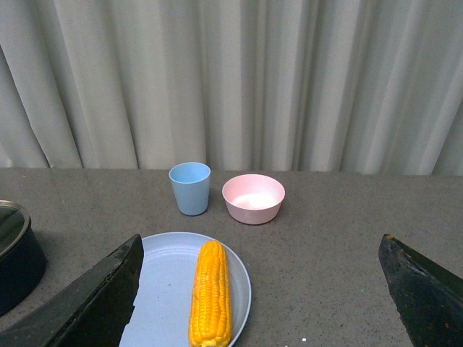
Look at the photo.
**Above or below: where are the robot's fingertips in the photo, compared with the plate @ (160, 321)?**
above

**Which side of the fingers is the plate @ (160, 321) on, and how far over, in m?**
0.100 m left

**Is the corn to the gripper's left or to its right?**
left

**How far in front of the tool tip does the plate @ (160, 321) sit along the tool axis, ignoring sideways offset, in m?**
0.148 m

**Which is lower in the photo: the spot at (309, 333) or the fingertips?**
the spot at (309, 333)

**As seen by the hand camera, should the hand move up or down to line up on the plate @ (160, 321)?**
down

